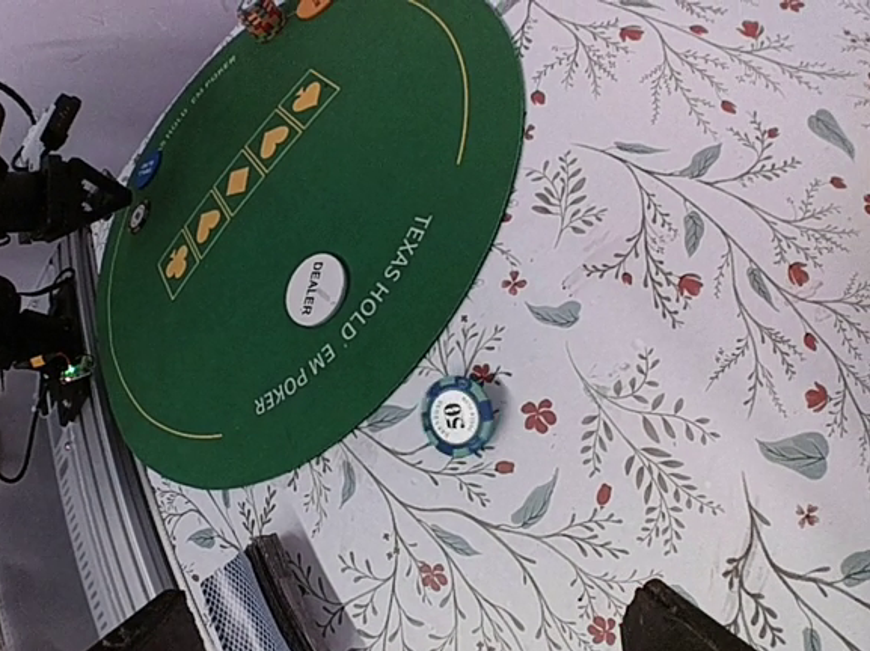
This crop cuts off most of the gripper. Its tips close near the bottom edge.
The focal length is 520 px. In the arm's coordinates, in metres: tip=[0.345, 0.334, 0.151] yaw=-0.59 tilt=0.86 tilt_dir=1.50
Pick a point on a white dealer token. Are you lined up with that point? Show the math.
White dealer token: at (317, 285)
Going straight down, the gripper lands at: (570, 547)
Gap right in the picture ≈ -0.139 m
Gap up in the picture ≈ 0.156 m
Picture right, in the arm's axes = (cos(yaw), sin(yaw)) = (cos(-0.59), sin(-0.59)) = (0.831, -0.556)
Picture up, in the arm's axes = (-sin(yaw), cos(yaw)) = (0.556, 0.831)
Move = gap right × picture right + gap up × picture up = -0.139 × (0.831, -0.556) + 0.156 × (0.556, 0.831) = (-0.029, 0.207) m
Goal = tip + move = (0.345, 0.334) + (-0.029, 0.207) = (0.316, 0.541) m
Distance to move = √((-0.029)² + 0.207²) = 0.209 m
Lined up (within 0.02 m)? 0.209 ≥ 0.02, so no
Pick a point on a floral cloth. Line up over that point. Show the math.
Floral cloth: at (668, 327)
Going straight down, the gripper lands at: (570, 547)
Gap right in the picture ≈ 0.054 m
Gap up in the picture ≈ 0.093 m
Picture right, in the arm's axes = (cos(yaw), sin(yaw)) = (cos(-0.59), sin(-0.59)) = (0.831, -0.556)
Picture up, in the arm's axes = (-sin(yaw), cos(yaw)) = (0.556, 0.831)
Move = gap right × picture right + gap up × picture up = 0.054 × (0.831, -0.556) + 0.093 × (0.556, 0.831) = (0.097, 0.047) m
Goal = tip + move = (0.345, 0.334) + (0.097, 0.047) = (0.442, 0.381) m
Distance to move = √(0.097² + 0.047²) = 0.108 m
Lined up already (within 0.02 m)? 0.108 ≥ 0.02, so no
